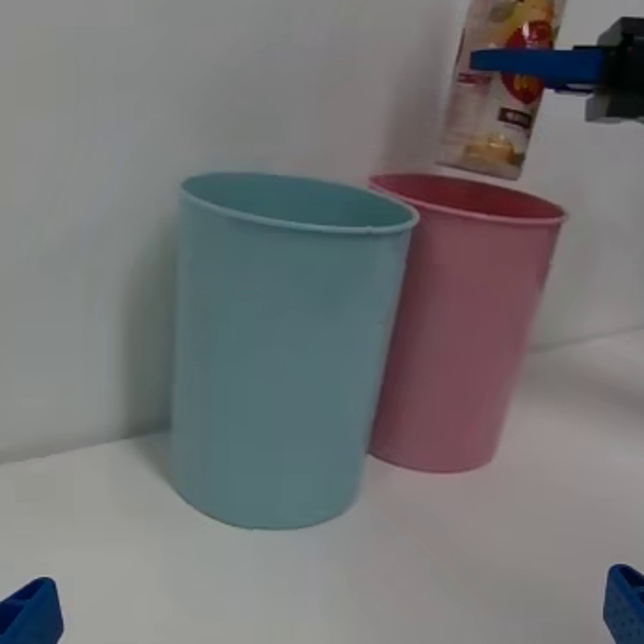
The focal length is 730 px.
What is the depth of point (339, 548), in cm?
47.5
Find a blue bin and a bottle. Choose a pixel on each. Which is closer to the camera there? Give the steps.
Blue bin: pixel (283, 347), depth ≈ 43.3 cm
Bottle: pixel (503, 41), depth ≈ 49.5 cm
Compare the depths: 43.3 < 49.5
Closer: blue bin
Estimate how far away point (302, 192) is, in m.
0.555
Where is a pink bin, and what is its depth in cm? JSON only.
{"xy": [460, 328], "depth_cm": 52.8}
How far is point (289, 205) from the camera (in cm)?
55.6
